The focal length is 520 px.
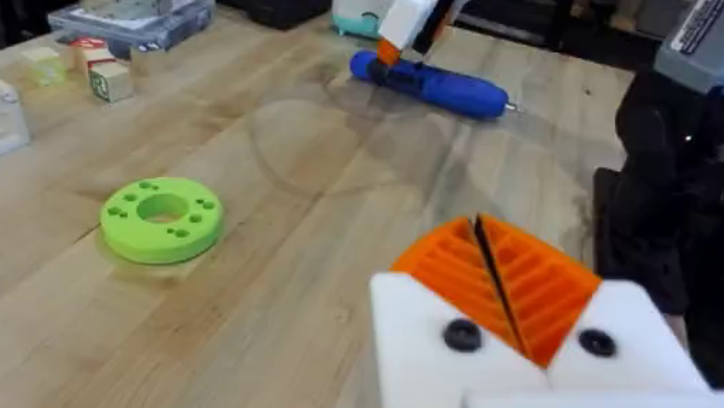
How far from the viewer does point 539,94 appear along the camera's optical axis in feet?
2.44

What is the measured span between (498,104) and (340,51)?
261 mm

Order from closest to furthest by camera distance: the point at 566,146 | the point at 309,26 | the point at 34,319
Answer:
1. the point at 34,319
2. the point at 566,146
3. the point at 309,26

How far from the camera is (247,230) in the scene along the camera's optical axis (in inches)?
16.47

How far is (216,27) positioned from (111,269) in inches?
20.18

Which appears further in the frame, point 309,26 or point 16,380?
point 309,26

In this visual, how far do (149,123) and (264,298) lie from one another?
0.27 m

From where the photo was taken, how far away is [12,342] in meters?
0.31

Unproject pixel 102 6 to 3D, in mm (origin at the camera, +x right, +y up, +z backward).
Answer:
(-322, 245, -636)

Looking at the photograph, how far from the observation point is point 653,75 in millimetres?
424

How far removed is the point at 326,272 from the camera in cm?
39.4

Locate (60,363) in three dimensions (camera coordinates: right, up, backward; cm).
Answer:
(-17.9, -9.5, -30.1)

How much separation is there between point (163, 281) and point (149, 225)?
0.145 ft

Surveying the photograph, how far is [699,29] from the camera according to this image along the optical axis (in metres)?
0.39

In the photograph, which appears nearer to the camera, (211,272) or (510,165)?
(211,272)

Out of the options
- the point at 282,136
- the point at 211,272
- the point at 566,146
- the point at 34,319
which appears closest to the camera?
the point at 34,319

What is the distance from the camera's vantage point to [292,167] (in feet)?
1.65

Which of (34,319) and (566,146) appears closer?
(34,319)

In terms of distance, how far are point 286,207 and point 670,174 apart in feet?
1.03

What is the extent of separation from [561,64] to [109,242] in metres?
0.75

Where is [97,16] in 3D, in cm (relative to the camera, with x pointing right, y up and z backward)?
(-33.3, 23.6, -64.4)

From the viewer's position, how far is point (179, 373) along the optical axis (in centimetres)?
30.8

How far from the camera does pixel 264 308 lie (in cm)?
35.8
